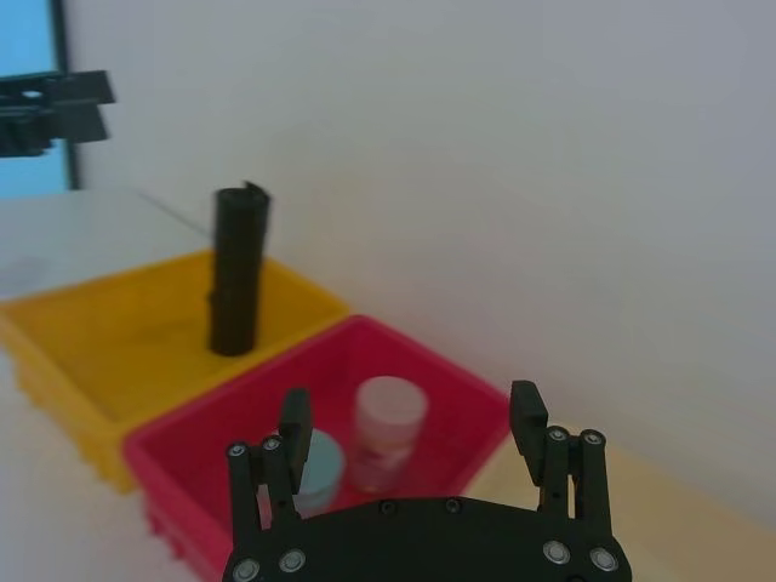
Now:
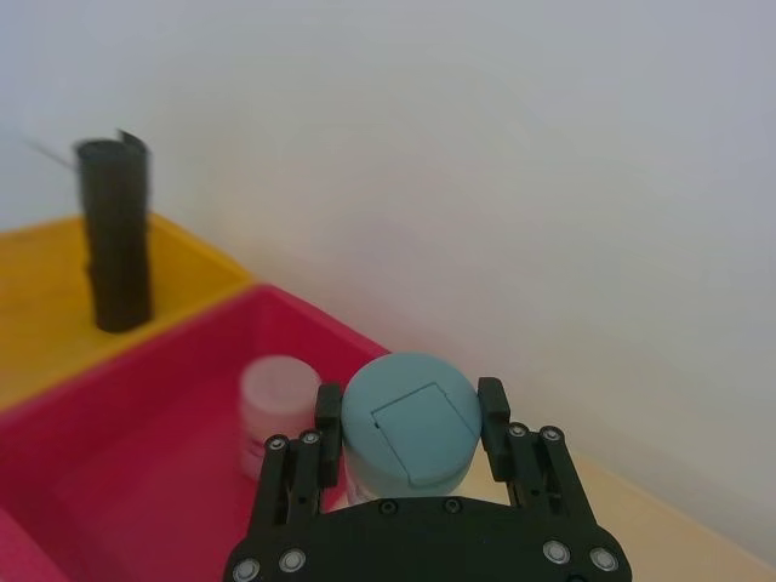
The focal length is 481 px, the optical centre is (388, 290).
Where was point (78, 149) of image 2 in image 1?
[216, 195]
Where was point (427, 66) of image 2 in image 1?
[515, 120]
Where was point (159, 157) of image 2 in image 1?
hidden
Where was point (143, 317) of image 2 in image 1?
[251, 345]
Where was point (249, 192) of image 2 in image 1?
[340, 232]
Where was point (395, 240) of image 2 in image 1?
[481, 274]
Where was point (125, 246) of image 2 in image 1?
[246, 279]
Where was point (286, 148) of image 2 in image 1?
[379, 193]
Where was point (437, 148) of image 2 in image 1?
[523, 190]
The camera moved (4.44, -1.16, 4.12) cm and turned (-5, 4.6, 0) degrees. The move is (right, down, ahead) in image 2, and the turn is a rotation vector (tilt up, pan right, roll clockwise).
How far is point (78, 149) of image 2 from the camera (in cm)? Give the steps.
In image 1: (216, 195)
Lens distortion: small
Without the rotation = (216, 195) rotated by (5, -4.6, 0) degrees = (167, 147)
Shift in x = 167 − 78 = 89 px
Pixels from centre = 167 − 388 = -221 px
Depth = (focal length × move right − pixels from centre × move ahead) ÷ shift = (481 × 4.44 − (-221) × 4.12) ÷ 89 = (2135.64 − (-910.52)) ÷ 89 = 3046.16 ÷ 89 = 34.2 cm
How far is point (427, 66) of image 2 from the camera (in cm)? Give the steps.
In image 1: (515, 120)
Lens distortion: small
Without the rotation = (515, 120) rotated by (5, -4.6, 0) degrees = (478, 75)
Shift in x = 478 − 427 = 51 px
Pixels from centre = 478 − 388 = 90 px
Depth = (focal length × move right − pixels from centre × move ahead) ÷ shift = (481 × 4.44 − 90 × 4.12) ÷ 51 = (2135.64 − 370.8) ÷ 51 = 1764.84 ÷ 51 = 34.6 cm
